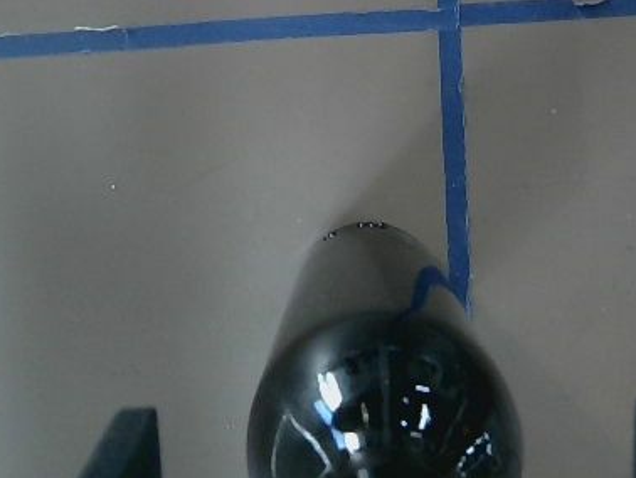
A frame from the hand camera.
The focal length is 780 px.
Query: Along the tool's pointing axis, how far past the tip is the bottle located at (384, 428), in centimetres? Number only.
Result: 2.1
